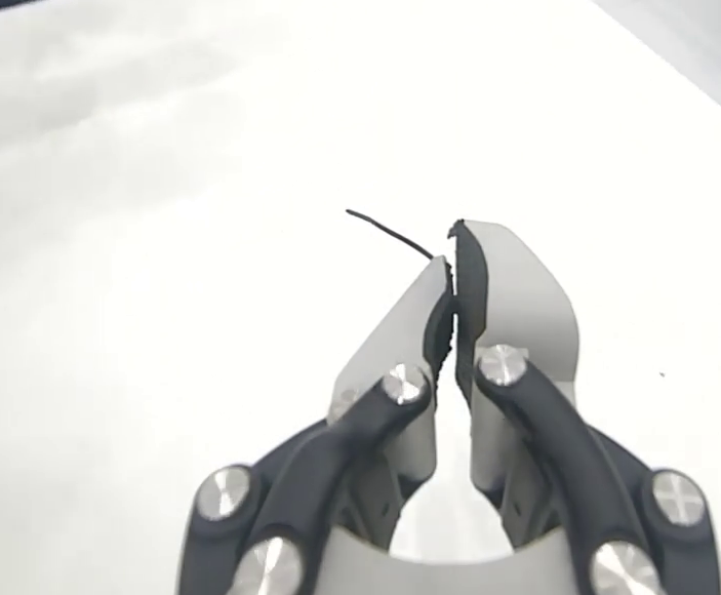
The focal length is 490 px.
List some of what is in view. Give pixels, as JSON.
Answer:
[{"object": "zip tie", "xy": [388, 230]}]

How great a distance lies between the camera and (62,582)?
0.27 m

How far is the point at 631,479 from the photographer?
69 mm

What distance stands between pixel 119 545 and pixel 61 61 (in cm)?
38.2

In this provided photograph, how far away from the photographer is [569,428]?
0.238 ft

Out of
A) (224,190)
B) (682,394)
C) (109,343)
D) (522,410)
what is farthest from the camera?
(224,190)

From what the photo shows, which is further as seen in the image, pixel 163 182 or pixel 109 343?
pixel 163 182

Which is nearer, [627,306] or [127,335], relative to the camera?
[627,306]

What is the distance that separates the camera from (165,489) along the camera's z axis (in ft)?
0.91

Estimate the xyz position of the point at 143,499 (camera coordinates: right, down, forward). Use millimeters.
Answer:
(-106, 103, 278)

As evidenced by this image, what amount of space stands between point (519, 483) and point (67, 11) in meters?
0.56

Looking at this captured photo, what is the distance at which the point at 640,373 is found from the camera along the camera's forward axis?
26.2 cm

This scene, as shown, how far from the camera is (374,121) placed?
0.37 meters

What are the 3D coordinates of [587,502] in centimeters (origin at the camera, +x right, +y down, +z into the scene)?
(3.3, 2.9, 6.3)

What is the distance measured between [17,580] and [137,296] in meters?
0.15

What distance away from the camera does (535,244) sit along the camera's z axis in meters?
0.31

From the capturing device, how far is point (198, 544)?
76 millimetres

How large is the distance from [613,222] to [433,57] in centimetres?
21.9
